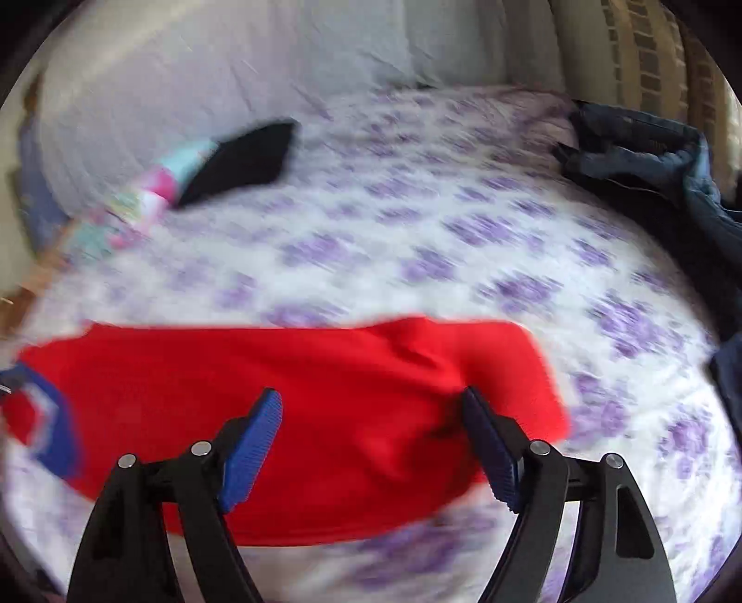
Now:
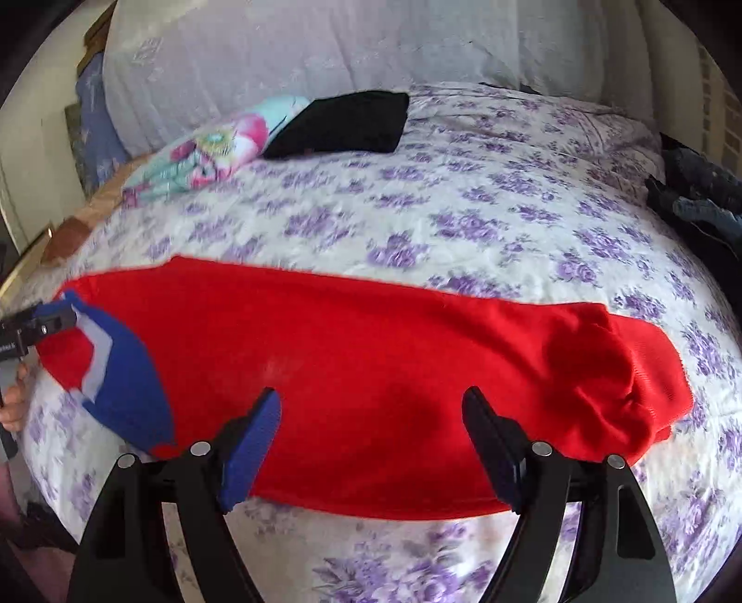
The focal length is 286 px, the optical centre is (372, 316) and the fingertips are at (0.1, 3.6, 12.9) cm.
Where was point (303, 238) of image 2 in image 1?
[181, 291]
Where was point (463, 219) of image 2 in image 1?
[314, 242]
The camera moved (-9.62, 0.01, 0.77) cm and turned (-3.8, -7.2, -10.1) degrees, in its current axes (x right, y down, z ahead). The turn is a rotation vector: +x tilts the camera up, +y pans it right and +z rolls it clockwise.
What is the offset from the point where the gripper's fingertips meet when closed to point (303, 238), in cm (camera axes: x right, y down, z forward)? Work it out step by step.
Match in image 1: (181, 291)
Lens distortion: too large to triangulate
Estimated depth ≈ 26.5 cm
Right of the camera ≈ -6.6 cm
Down from the camera ≈ -7.5 cm
From the fingertips = (right, down, depth) − fingertips = (-6.6, -7.5, 26.5) − (0.1, 3.6, 12.9) = (-6.7, -11.1, 13.6) cm
Between the fingers? no
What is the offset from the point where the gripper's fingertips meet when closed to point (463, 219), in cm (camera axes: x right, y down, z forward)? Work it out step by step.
Match in image 1: (314, 242)
Lens distortion: too large to triangulate
Estimated depth ≈ 26.3 cm
Right of the camera ≈ 9.0 cm
Down from the camera ≈ -9.7 cm
From the fingertips = (right, down, depth) − fingertips = (9.0, -9.7, 26.3) − (0.1, 3.6, 12.9) = (8.9, -13.3, 13.4) cm
Between the fingers? no
